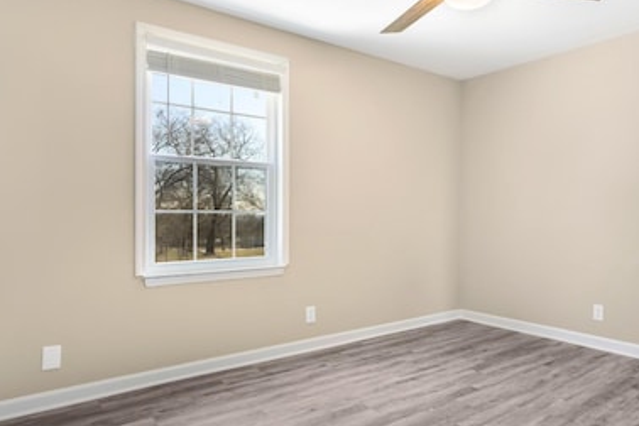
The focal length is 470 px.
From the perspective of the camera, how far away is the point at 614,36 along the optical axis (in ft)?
11.2

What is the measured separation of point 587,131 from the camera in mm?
3661

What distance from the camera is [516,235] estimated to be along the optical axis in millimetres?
4271

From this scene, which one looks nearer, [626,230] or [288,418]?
[288,418]

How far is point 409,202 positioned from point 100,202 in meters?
2.58

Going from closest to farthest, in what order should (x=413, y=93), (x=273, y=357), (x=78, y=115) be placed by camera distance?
(x=78, y=115), (x=273, y=357), (x=413, y=93)

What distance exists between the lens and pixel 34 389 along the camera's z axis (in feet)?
9.76

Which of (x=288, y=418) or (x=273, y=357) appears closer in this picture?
(x=288, y=418)

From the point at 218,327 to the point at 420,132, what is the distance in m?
2.57

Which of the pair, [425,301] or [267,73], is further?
[425,301]

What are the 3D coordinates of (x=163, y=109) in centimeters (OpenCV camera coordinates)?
(-100, -69, 341)

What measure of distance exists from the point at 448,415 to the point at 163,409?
5.29 ft

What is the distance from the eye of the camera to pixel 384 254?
14.3 ft

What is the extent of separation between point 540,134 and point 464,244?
4.62ft

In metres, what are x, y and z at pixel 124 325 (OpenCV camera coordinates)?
(-1.17, 0.70, 3.23)

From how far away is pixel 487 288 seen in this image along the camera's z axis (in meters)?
4.56

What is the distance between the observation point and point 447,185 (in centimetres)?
483

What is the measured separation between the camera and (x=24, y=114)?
297 centimetres

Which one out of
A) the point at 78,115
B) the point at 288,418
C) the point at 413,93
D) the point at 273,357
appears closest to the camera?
the point at 288,418

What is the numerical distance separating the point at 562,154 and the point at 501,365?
192 centimetres

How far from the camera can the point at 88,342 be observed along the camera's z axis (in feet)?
10.2

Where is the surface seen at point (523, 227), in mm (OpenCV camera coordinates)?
(1930, 136, 4205)

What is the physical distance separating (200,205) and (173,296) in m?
0.65
